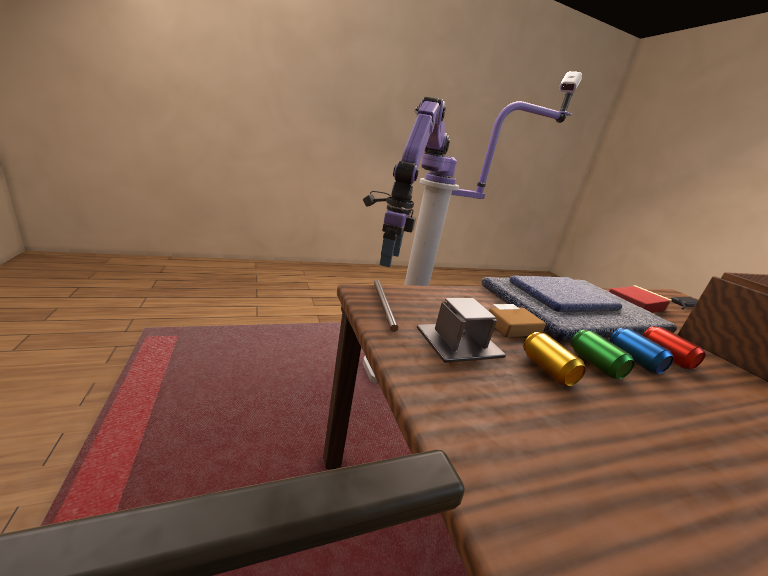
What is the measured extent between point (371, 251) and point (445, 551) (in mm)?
2493

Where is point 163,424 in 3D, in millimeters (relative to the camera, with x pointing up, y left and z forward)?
(-506, 817, 1230)

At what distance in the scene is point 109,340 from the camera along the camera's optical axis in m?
1.616

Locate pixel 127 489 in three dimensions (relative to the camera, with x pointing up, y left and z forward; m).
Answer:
(-0.610, 0.777, 1.006)

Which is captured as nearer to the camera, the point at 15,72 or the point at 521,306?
the point at 521,306

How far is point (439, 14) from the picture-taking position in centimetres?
252.7

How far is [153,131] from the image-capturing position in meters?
2.263

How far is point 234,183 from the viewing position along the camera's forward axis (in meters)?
2.559

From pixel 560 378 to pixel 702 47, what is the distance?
3748mm

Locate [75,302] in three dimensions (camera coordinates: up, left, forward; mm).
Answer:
(-81, 1723, 1854)

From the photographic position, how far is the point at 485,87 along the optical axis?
2.880 meters

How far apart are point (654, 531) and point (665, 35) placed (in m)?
4.229

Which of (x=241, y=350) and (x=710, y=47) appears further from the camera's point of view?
(x=710, y=47)

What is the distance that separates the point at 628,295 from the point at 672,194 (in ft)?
8.351

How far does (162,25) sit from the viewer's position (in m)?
2.057

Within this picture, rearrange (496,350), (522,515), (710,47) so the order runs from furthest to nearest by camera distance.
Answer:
(710,47) → (496,350) → (522,515)

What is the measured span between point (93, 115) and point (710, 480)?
3192 mm

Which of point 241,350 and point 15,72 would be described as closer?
point 241,350

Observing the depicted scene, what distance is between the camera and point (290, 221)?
282.0 cm

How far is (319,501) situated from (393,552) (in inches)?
39.11

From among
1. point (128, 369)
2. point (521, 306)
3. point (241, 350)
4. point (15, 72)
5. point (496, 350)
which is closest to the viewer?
point (496, 350)

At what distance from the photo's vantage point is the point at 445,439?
0.501m

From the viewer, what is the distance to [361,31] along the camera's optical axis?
241.0 cm
